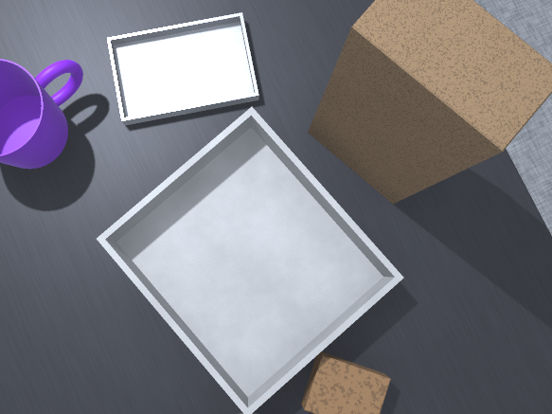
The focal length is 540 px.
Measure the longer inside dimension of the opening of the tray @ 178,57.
113 mm.
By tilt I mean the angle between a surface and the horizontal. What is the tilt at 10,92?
85°.
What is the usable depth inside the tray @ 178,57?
10 mm.
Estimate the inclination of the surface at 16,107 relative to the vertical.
90°.
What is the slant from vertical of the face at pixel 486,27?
90°.
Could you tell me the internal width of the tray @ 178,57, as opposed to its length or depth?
69 mm.
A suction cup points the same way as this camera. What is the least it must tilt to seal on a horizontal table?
8°.
